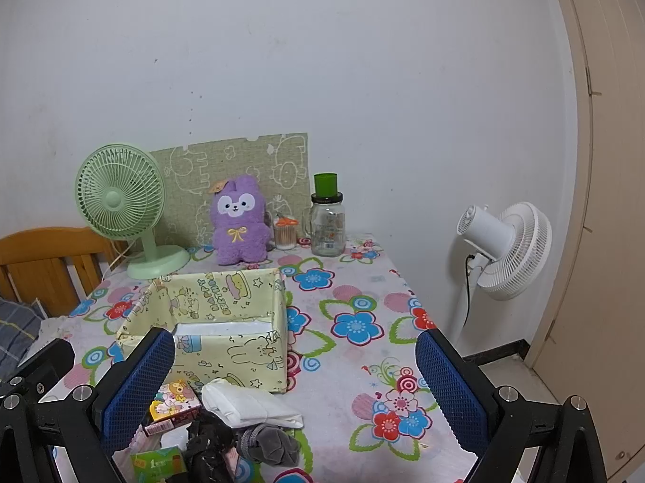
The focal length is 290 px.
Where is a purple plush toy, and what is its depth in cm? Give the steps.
Location: (240, 227)
Edges: (212, 223), (265, 217)
Size in pixels = sqrt((265 - 212)**2 + (223 - 217)**2) = 53 px
Physical size ~ 12.9 cm
Distance = focal length * physical size / size in pixels = 290 * 12.9 / 53 = 70.6 cm
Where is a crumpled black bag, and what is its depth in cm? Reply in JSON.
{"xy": [209, 456], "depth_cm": 20.4}
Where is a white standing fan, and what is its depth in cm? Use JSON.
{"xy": [505, 250], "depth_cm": 62.3}
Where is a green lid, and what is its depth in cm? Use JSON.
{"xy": [326, 185], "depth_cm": 61.8}
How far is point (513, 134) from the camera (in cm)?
69.8
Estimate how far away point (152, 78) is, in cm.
61.5
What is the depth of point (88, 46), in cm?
54.0
